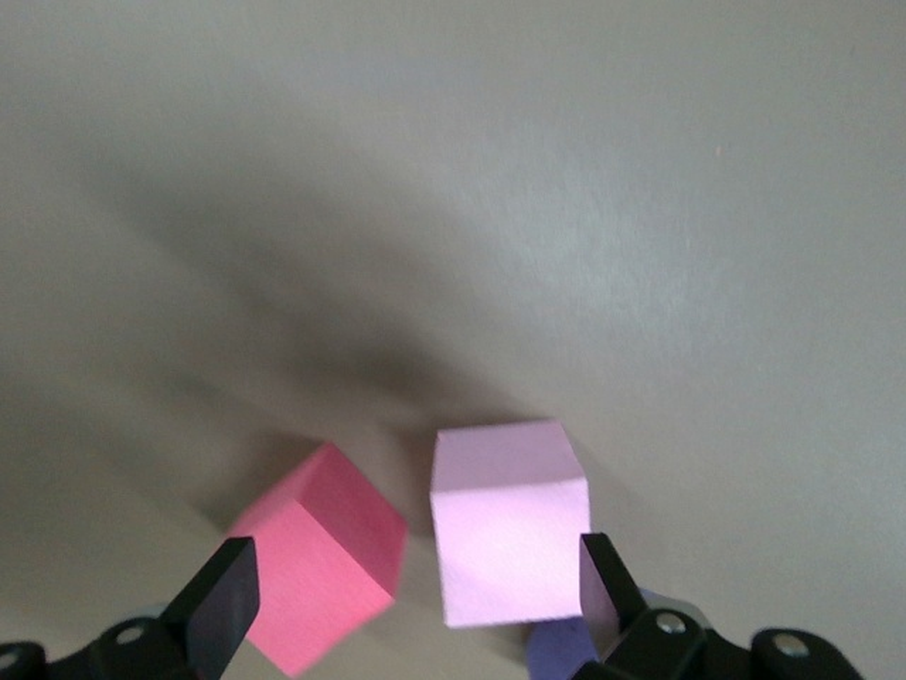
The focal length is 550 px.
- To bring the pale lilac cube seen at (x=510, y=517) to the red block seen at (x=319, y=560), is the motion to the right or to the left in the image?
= left
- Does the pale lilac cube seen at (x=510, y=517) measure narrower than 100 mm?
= yes
